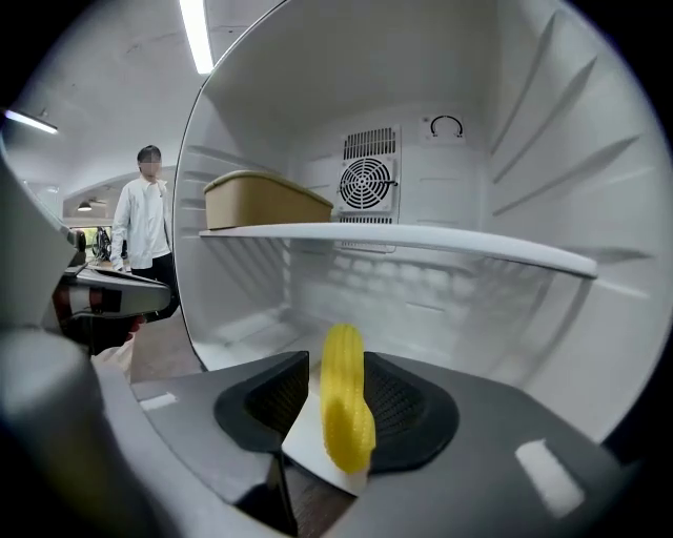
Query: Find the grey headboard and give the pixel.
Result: Grey headboard not found
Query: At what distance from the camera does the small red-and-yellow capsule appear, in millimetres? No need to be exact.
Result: Small red-and-yellow capsule not found
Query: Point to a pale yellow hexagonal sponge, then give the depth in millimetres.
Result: Not in this picture
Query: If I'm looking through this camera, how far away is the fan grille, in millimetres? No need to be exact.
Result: 223
